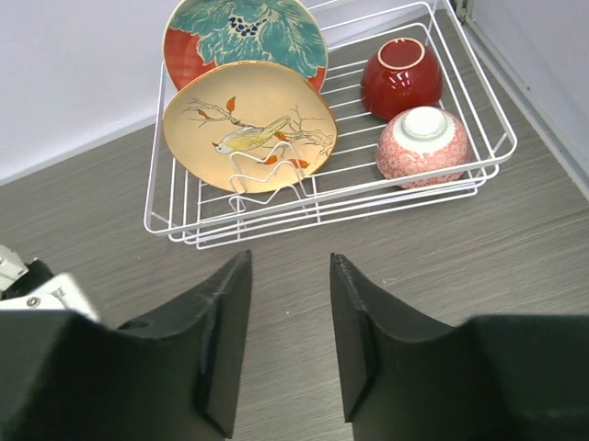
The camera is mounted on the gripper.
The gap from the gripper tips to the red bowl located at (401,77) is around three hundred ninety-two millimetres.
Along the tool axis, the bird-patterned plate located at (225,121) sits beyond the tool tip by two hundred seventy-eight millimetres.
Lining my fingers up with the bird-patterned plate located at (225,121) takes a sideways move of eighty-one millimetres left.
